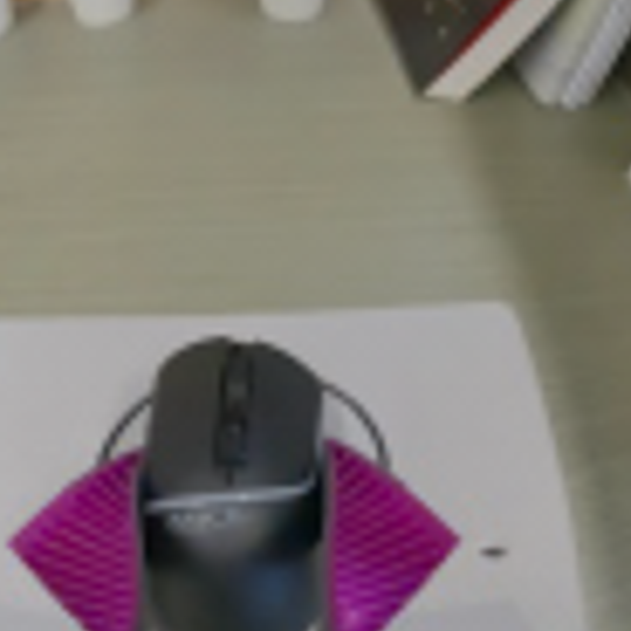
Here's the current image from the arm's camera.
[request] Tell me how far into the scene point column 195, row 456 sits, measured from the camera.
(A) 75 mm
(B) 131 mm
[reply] (B) 131 mm
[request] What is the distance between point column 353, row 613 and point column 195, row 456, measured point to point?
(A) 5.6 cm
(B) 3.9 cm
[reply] (A) 5.6 cm
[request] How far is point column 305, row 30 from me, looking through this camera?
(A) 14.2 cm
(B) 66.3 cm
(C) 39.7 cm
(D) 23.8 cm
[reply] (C) 39.7 cm
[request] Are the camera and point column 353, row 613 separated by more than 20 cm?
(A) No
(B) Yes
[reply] (A) No
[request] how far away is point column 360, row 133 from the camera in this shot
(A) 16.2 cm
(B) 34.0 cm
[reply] (B) 34.0 cm
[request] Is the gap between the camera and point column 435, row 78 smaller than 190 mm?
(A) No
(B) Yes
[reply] (A) No
